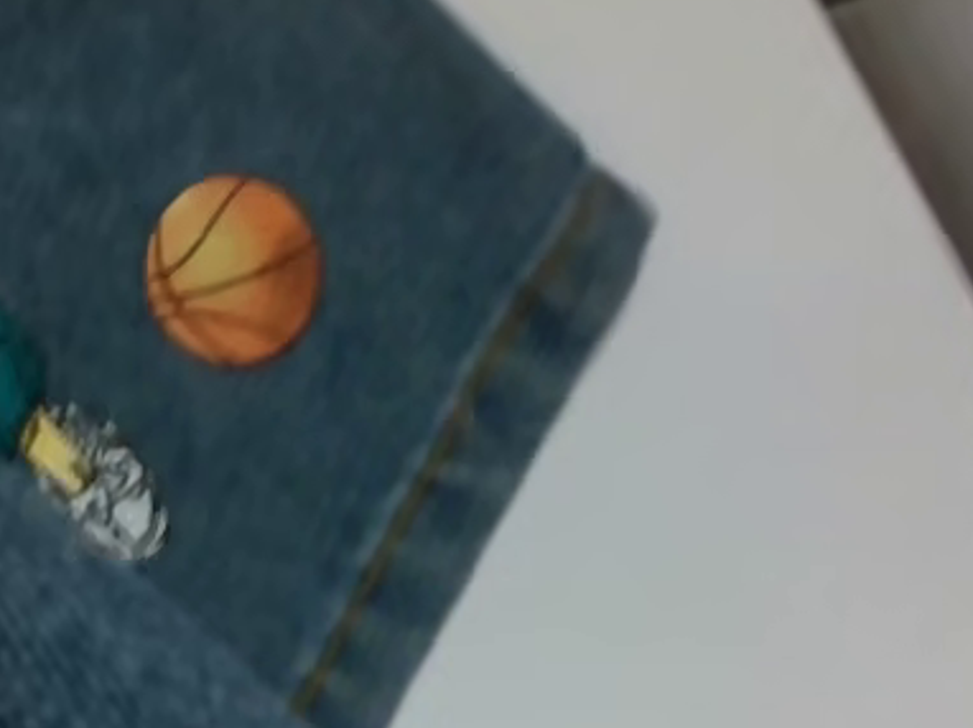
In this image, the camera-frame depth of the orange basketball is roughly twenty-four centimetres.
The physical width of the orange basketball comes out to three centimetres.
